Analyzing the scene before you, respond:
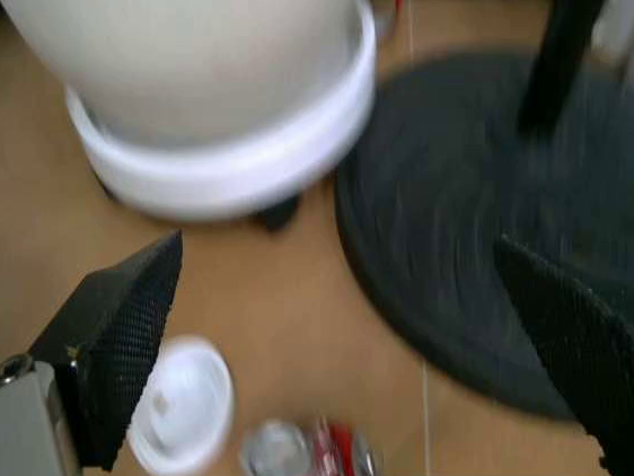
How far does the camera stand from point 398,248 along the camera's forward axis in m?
0.352

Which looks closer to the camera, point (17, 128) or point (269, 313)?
point (269, 313)

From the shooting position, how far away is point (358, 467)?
27.1cm

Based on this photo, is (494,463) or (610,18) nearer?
(494,463)

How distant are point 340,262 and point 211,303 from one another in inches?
5.58

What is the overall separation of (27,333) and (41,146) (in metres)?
0.269

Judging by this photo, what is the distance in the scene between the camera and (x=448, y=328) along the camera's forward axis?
0.319 metres

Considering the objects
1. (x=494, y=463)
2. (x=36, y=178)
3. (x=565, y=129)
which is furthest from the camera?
(x=36, y=178)

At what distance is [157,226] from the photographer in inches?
17.47

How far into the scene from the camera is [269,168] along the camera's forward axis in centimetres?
37.5

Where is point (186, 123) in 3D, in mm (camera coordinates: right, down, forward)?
(-126, -83, 349)

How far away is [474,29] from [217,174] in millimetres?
489

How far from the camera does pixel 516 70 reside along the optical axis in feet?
1.457

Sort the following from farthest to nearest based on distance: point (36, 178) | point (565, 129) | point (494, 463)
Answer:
1. point (36, 178)
2. point (565, 129)
3. point (494, 463)

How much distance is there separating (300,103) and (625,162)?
0.322 metres

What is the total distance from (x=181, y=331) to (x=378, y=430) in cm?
20.6

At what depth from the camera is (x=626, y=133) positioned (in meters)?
0.385

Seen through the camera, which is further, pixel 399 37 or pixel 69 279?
pixel 399 37

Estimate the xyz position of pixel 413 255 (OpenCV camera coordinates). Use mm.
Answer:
(90, 12, 345)

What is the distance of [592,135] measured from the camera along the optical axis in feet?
1.249

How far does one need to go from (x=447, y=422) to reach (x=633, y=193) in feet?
0.781

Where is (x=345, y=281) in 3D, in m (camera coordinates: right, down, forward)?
(0.030, 0.035, 0.388)

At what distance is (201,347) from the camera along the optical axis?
0.345 metres
